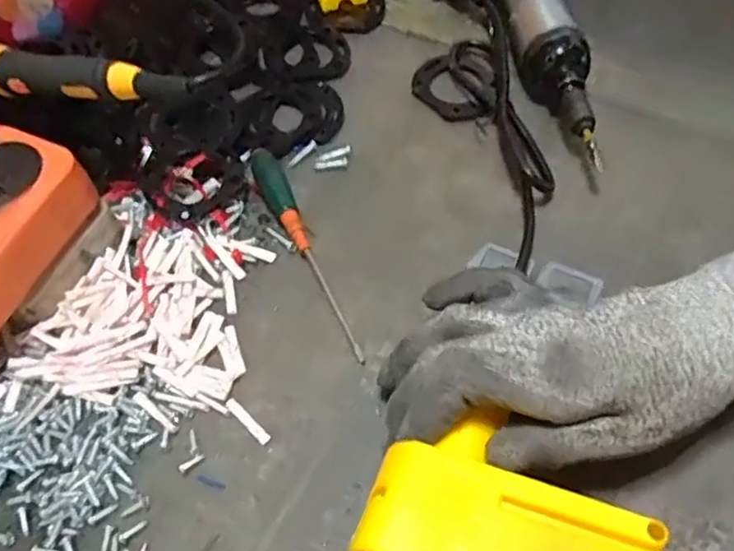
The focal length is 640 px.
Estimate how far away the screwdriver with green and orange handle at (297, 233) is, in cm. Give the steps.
Edge pixels: (262, 148), (358, 363)
Physical size ≈ 13.2 cm
Apparent size = √((358 - 262)² + (363 - 148)²) = 235 px
Depth = focal length × physical size / apparent size = 640 × 13.2 / 235 = 35.9 cm
